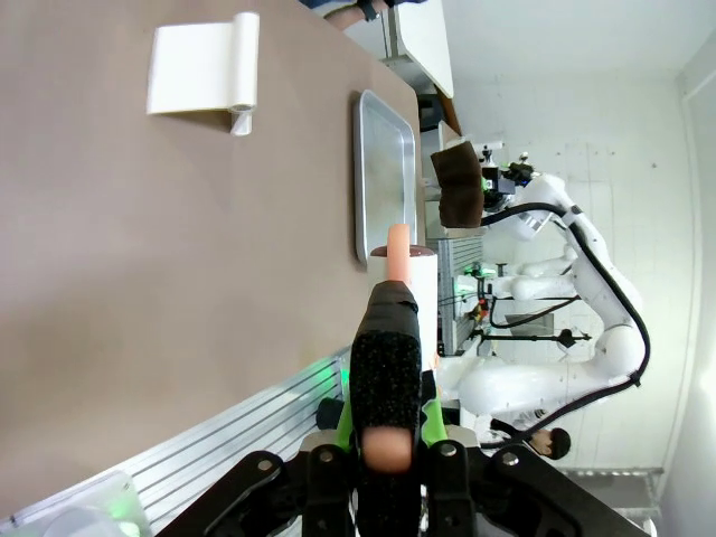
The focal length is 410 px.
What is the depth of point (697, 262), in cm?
271.4
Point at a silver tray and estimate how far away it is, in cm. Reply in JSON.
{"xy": [384, 140], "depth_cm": 87.2}
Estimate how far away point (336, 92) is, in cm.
68.6
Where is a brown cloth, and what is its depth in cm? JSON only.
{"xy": [459, 172], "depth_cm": 70.5}
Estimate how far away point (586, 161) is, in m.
3.182
